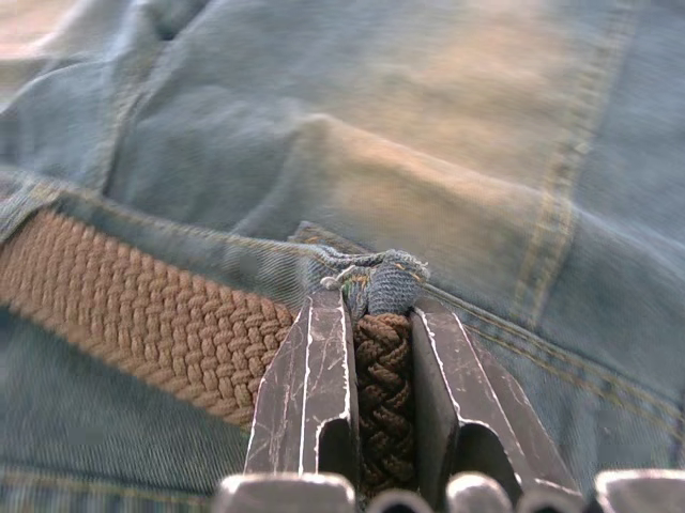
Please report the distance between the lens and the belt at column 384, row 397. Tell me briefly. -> Estimated at 74 mm.
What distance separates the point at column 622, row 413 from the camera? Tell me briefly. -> About 121 mm from the camera.
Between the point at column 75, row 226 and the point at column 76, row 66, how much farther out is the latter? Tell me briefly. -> About 71 mm.
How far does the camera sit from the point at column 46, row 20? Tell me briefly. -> About 218 mm.
